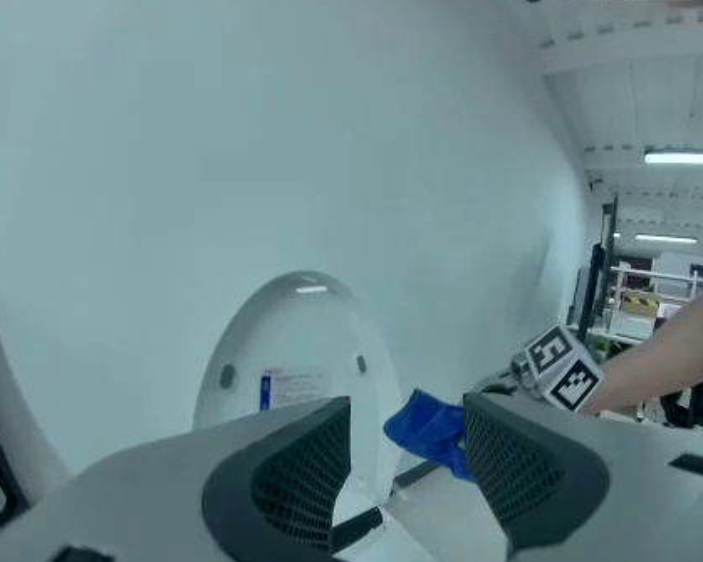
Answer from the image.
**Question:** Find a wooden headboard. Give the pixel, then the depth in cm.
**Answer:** I can't spot any wooden headboard.

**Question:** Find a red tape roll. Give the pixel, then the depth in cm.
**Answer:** I don't see a red tape roll.

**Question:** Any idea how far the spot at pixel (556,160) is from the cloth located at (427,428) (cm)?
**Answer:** I get 219.8cm.

